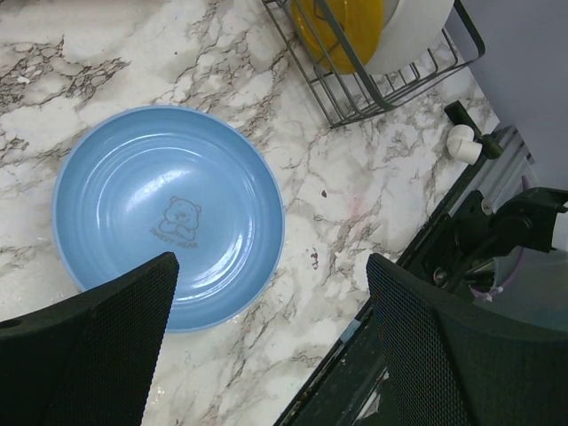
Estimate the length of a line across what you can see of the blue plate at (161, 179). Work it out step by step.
Actual size ≈ 19.7 cm
Edge pixels: (64, 163), (276, 264)
Size in the image = √((276 - 64)² + (264 - 163)²) = 235 px
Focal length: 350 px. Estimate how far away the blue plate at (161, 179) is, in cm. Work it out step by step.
Depth = focal length · actual size / size in the image = 350 · 19.7 / 235 = 29.3 cm
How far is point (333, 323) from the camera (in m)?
0.410
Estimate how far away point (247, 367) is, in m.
0.350
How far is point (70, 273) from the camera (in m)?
0.246
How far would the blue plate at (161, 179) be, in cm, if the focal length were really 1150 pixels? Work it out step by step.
Depth = focal length · actual size / size in the image = 1150 · 19.7 / 235 = 96.4 cm
